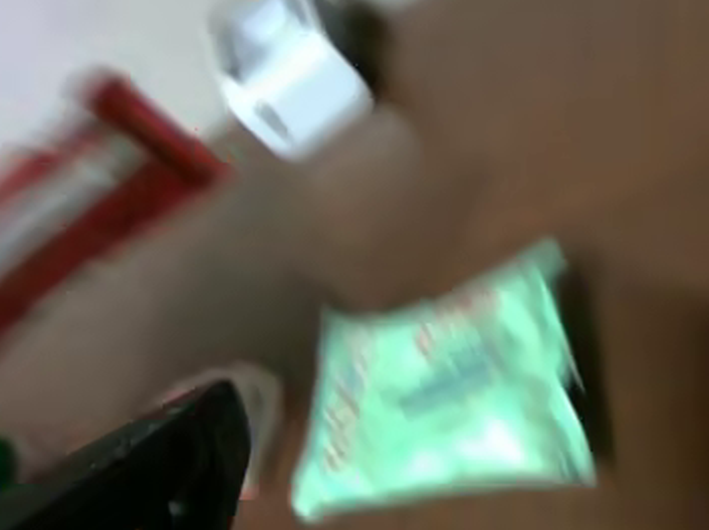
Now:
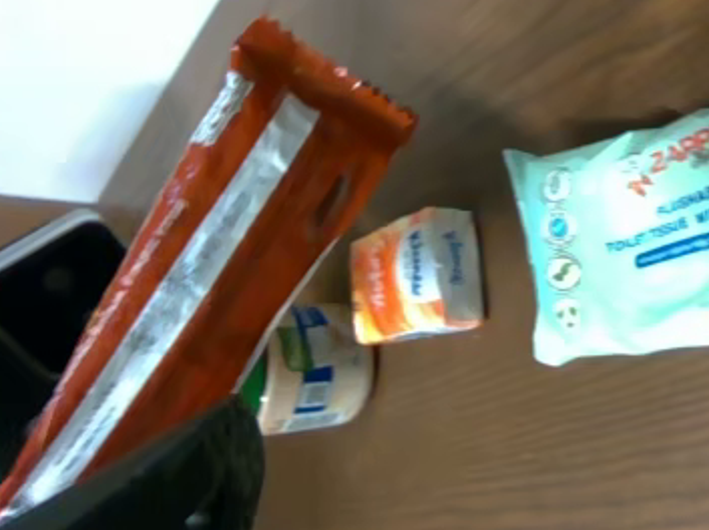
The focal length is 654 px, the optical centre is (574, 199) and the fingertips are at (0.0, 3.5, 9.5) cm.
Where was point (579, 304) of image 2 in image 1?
[346, 445]
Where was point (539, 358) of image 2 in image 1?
[294, 503]
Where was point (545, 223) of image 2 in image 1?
[338, 370]
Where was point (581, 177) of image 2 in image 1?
[378, 333]
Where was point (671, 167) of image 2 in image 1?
[449, 328]
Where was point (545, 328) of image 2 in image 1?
[311, 467]
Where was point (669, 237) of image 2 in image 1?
[433, 386]
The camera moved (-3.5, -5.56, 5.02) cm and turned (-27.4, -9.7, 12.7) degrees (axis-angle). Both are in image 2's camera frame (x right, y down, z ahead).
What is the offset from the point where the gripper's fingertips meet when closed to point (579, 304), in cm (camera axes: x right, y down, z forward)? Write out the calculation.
Same point in image 1: (346, 445)
Lens distortion: small
Corrected for the turn = (346, 445) rotated by (27.4, 9.7, -12.7) degrees = (496, 148)
Parallax in y = 148 - 304 = -156 px
Pixels from centre = 148 - 199 = -51 px
Depth = (focal length · move down - pixels from centre · move ahead) / parallax = (654 · (-5.56) - (-51) · 5.02) / (-156) = (-3636.24 - (-256.02)) / (-156) = -3380.22 / (-156) = 21.7 cm
Right of the camera = (x - centre x) · depth / focal length = (579 - 574) · 21.7 / 654 = 0.2 cm
Down from the camera = (y - centre y) · depth / focal length = (304 - 199) · 21.7 / 654 = 3.5 cm
Offset = (right, down, depth) - fingertips = (0.2, 3.5, 21.7) - (0.0, 3.5, 9.5) = (0.2, 0.0, 12.2) cm
Between the fingers? no
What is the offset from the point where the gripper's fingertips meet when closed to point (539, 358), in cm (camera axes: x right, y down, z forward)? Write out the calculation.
Same point in image 1: (294, 503)
Lens distortion: small
Corrected for the turn = (294, 503) rotated by (27.4, 9.7, -12.7) degrees = (470, 200)
Parallax in y = 200 - 358 = -158 px
Pixels from centre = 200 - 199 = 1 px
Depth = (focal length · move down - pixels from centre · move ahead) / parallax = (654 · (-5.56) - 1 · 5.02) / (-158) = (-3636.24 - 5.02) / (-158) = -3641.26 / (-158) = 23.0 cm
Right of the camera = (x - centre x) · depth / focal length = (539 - 574) · 23.0 / 654 = -1.2 cm
Down from the camera = (y - centre y) · depth / focal length = (358 - 199) · 23.0 / 654 = 5.6 cm
Offset = (right, down, depth) - fingertips = (-1.2, 5.6, 23.0) - (0.0, 3.5, 9.5) = (-1.2, 2.1, 13.5) cm
Between the fingers? no
